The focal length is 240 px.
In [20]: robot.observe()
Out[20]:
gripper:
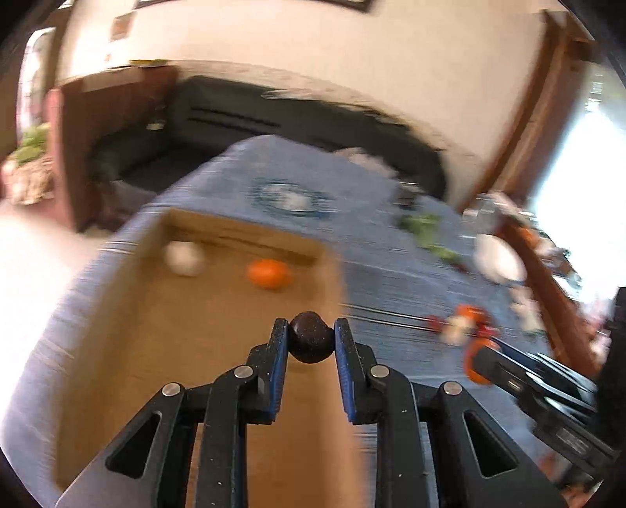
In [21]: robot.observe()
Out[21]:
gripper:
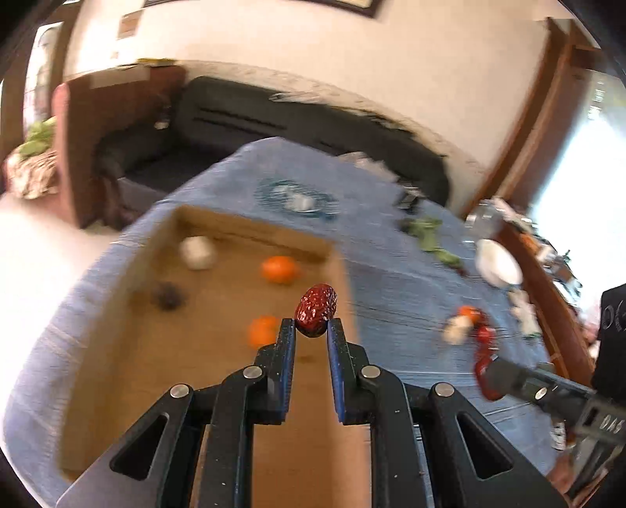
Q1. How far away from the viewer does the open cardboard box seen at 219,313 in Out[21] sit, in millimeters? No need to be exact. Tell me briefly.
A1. Depth: 214 millimetres.

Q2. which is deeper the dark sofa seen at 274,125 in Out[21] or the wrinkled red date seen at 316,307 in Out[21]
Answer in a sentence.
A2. The dark sofa is the more distant one.

